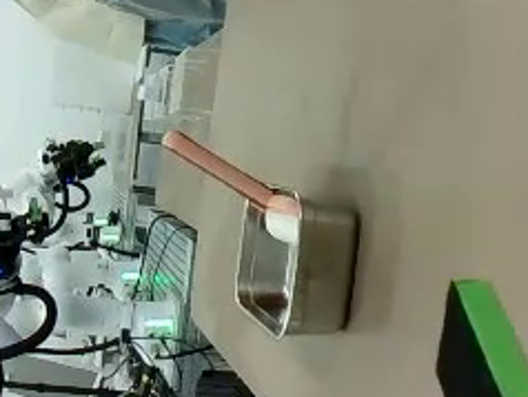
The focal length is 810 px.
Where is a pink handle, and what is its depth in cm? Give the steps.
Pixel: (227, 176)
Edges: (167, 136), (272, 202)
Apparent size = √((272 − 167)² + (202 − 136)²) = 124 px
Real size ≈ 11.1 cm
Depth = focal length × real size / apparent size = 810 × 11.1 / 124 = 72.5 cm
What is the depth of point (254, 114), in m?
1.06
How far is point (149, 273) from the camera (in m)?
2.91
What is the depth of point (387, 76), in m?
0.66
